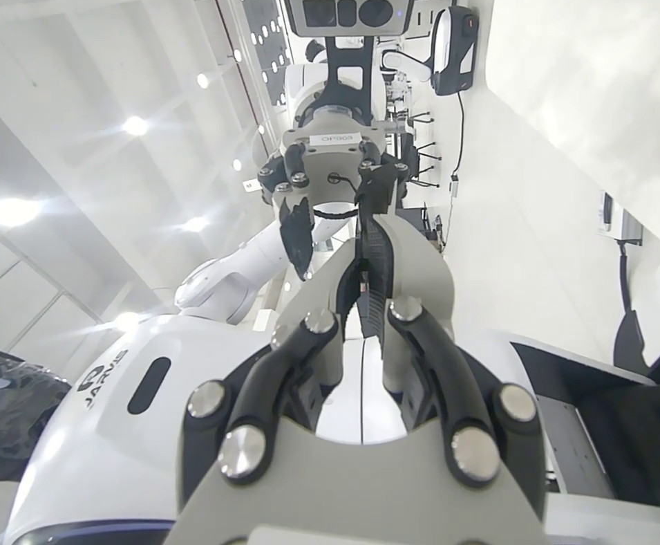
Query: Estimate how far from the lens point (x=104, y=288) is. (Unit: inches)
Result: It's 197.4 inches away.
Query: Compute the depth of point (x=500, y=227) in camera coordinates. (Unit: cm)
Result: 218.2 centimeters from the camera.
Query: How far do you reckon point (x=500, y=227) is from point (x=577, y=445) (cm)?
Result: ~197.7 centimeters
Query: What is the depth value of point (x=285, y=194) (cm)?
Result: It's roughly 20.2 centimeters from the lens.
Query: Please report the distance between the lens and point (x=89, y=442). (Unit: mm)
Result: The depth is 399 millimeters.
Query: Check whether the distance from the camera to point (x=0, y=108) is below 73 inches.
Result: No.
